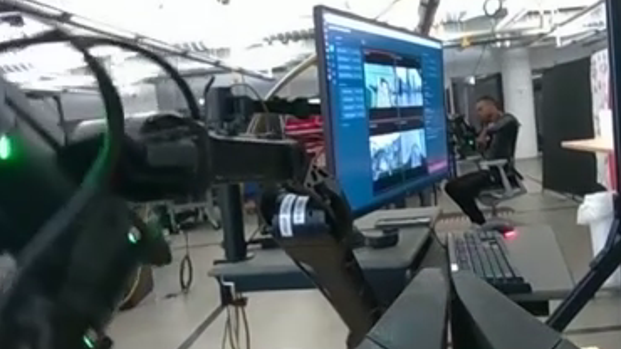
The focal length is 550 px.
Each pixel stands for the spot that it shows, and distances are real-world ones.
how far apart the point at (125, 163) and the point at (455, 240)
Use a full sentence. The Euclidean distance from the point at (125, 163) to the point at (455, 240) measures 1167 mm.
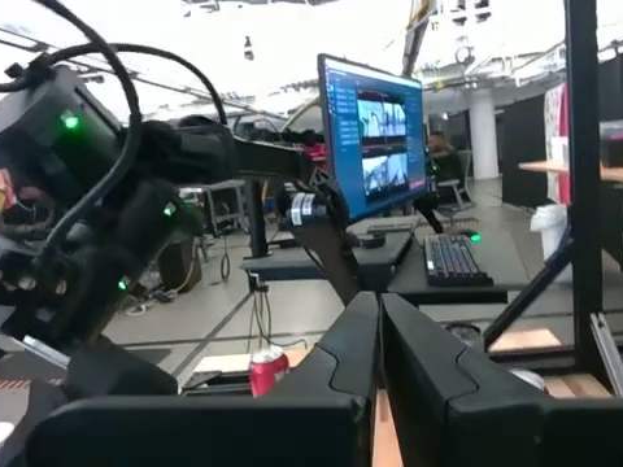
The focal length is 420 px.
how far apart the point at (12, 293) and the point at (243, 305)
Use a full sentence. The Euclidean distance from the point at (12, 293) to the point at (243, 305) measures 3695 mm.
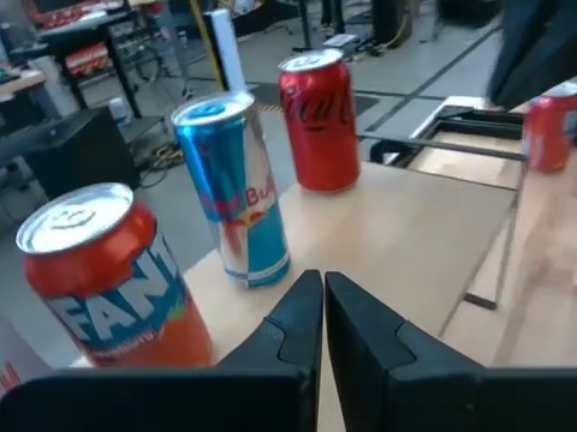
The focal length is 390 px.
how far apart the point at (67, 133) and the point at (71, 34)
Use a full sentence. The Euclidean distance from the point at (67, 133) to the point at (71, 34) measures 1089 mm.
